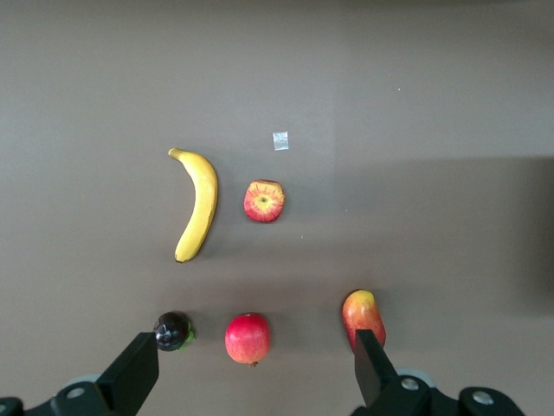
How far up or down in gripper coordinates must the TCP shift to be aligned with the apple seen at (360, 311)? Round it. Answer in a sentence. For the arm to point straight at the apple seen at (360, 311), its up/down shift in gripper coordinates is 5 inches down.
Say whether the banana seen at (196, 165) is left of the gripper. yes
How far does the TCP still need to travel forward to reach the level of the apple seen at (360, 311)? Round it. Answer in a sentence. Measured along the approach axis, the fingertips are short of the apple seen at (360, 311) by 15 inches.
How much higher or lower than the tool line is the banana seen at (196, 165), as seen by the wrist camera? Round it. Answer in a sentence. Viewed through the wrist-mounted camera, the banana seen at (196, 165) is displaced vertically from the gripper's boresight by 4 inches up.
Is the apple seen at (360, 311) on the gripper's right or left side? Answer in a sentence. The apple seen at (360, 311) is positioned to the gripper's right.
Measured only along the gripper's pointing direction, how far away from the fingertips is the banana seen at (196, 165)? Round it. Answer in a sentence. In the gripper's forward direction, the gap from the tips to the banana seen at (196, 165) measures 15 inches.
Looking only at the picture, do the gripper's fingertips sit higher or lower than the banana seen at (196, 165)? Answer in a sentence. The gripper's fingertips are lower in the picture.
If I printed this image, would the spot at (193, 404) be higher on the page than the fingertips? No.
